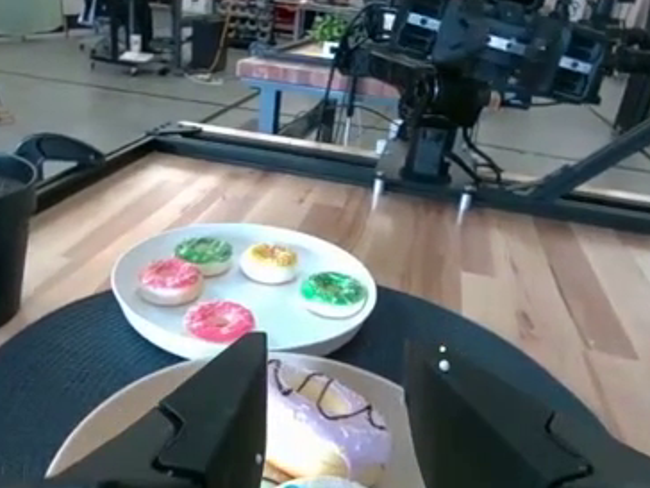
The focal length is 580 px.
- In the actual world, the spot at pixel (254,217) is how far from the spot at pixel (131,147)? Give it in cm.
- approx. 24.8cm
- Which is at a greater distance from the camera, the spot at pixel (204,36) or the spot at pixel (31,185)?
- the spot at pixel (204,36)
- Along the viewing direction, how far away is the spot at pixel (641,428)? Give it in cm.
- approx. 36.8cm
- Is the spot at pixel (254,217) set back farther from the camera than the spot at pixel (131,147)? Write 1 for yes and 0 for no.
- 0
